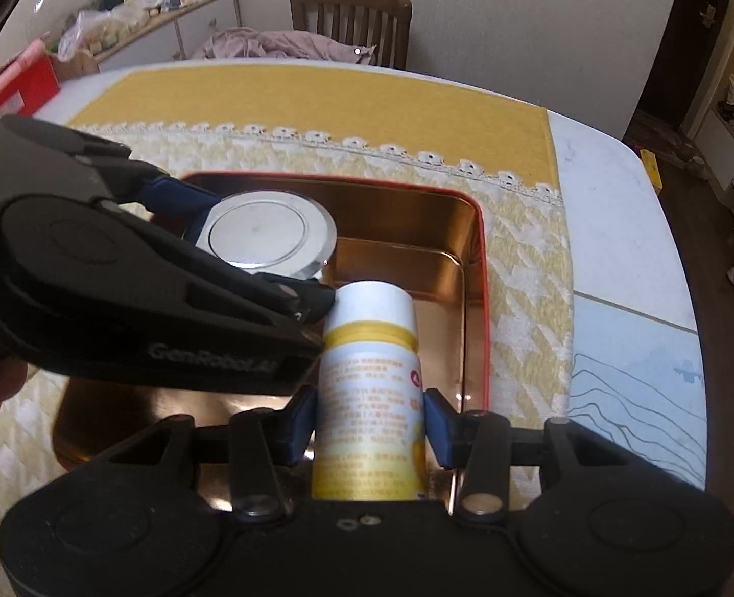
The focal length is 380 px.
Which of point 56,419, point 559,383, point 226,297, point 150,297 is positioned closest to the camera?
point 150,297

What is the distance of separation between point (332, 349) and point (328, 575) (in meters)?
0.098

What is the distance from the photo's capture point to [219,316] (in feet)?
0.259

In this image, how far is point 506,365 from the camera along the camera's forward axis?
20.9 cm

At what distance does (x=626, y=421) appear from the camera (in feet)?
0.620

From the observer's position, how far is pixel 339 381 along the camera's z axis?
0.129 metres

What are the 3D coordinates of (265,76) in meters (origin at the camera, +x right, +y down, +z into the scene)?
(-0.131, -0.287, 0.420)

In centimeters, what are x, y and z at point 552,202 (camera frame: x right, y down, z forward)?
(15.7, -8.2, 28.9)

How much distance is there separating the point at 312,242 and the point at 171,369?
4.10 inches

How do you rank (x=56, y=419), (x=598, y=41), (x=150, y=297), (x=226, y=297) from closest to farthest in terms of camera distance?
(x=150, y=297)
(x=226, y=297)
(x=56, y=419)
(x=598, y=41)

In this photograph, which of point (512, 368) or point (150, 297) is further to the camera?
point (512, 368)

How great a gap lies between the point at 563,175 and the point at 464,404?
0.834ft

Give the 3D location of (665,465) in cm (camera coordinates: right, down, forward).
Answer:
(19.2, 10.6, 17.0)

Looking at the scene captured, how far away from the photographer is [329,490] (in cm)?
11.1

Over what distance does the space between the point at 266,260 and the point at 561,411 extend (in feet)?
0.581

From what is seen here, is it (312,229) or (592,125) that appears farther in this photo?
(592,125)

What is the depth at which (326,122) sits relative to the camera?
1.142ft

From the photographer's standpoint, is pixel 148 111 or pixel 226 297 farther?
pixel 148 111

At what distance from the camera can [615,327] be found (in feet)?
0.742

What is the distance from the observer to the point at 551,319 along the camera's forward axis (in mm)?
226

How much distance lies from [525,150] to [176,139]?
0.359m

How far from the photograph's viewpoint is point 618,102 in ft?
2.817

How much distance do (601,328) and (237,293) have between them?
234mm
